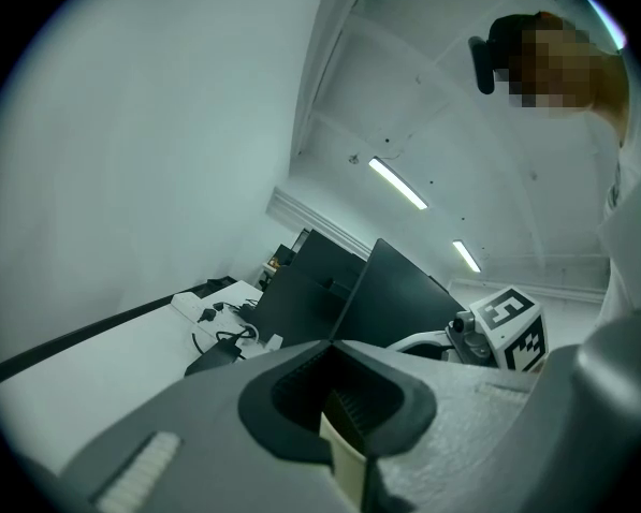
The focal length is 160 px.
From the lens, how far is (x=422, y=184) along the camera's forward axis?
8.201 feet

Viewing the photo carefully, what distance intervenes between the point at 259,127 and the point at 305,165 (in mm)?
2219

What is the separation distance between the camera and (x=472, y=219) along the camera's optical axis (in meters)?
2.362

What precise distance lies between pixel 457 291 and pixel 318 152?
4.920 meters

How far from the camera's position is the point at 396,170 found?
8.407ft

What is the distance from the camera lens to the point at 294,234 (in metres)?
3.285

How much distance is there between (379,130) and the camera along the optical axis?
210.7cm

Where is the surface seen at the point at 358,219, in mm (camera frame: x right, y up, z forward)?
(802, 799, 3374)

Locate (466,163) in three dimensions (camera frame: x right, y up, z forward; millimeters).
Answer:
(2168, 1417, 1715)

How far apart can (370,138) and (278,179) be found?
176.4cm

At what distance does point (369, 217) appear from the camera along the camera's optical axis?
3436mm

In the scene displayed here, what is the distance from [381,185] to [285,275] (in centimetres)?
328.7

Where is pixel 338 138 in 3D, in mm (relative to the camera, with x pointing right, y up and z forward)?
(320, 2182, 2616)

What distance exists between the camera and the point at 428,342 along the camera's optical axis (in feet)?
0.522

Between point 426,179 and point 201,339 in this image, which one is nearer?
point 201,339

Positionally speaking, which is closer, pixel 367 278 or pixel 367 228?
pixel 367 278

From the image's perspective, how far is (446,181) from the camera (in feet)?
7.157

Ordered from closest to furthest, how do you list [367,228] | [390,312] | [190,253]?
1. [390,312]
2. [190,253]
3. [367,228]

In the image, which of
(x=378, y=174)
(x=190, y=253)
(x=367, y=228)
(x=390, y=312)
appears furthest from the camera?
(x=367, y=228)

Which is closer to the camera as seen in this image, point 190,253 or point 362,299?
point 362,299

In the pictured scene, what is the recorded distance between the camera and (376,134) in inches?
86.74

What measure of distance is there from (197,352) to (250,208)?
2451 millimetres

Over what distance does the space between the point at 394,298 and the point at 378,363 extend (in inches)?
14.13
